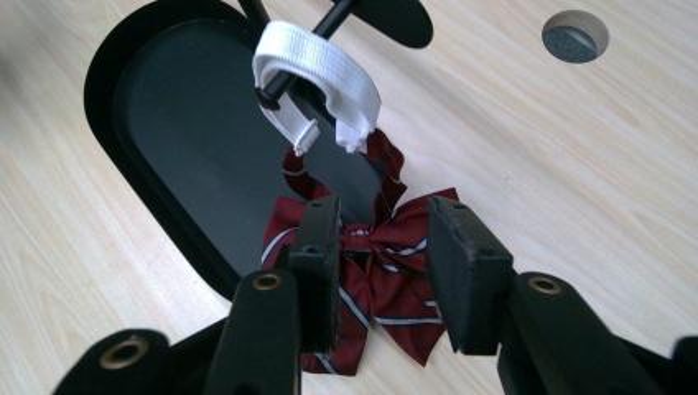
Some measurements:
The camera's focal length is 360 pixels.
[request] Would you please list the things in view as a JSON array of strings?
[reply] ["dark red striped bow tie", "white elastic strap", "black stand with a tray-like base", "black gripper jaws", "light wooden tabletop", "round hole in the tabletop"]
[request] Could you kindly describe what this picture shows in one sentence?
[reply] Two black gripper jaws are positioned around a dark red striped bow tie, whose white strap is looped around the bar of a black stand on a light wooden tabletop.
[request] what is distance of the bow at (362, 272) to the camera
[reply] ~223 millimetres
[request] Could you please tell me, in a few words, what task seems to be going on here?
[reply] Handling a bow tie at a black stand
